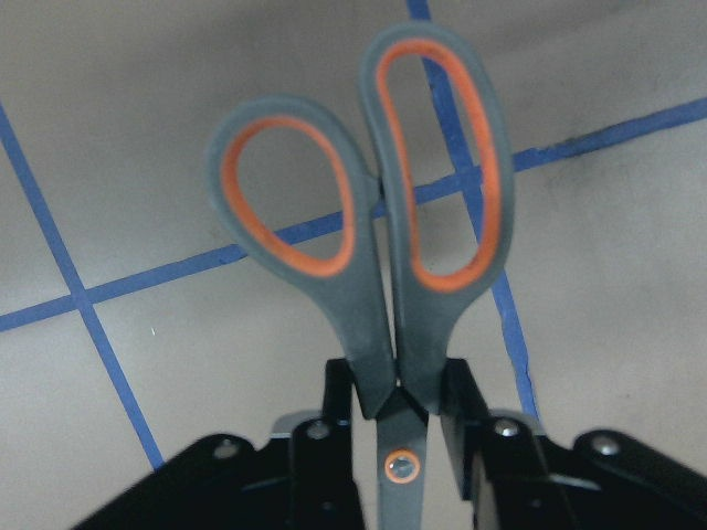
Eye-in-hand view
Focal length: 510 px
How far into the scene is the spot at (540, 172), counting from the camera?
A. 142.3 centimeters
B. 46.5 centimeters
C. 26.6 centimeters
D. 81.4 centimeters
C
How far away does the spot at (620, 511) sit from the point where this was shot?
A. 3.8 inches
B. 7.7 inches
A
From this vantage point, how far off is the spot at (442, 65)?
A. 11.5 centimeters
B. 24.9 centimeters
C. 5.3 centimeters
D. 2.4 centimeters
B
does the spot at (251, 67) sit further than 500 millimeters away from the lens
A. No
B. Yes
A
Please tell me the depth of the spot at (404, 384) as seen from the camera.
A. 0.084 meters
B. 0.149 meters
B
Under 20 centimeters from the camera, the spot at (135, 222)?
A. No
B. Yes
A
